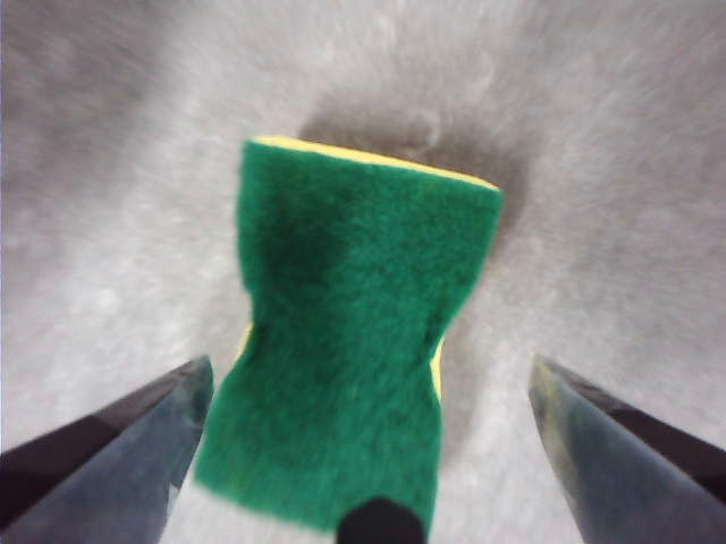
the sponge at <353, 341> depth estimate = 13 centimetres
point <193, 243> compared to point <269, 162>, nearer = Point <269, 162>
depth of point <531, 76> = 15 centimetres
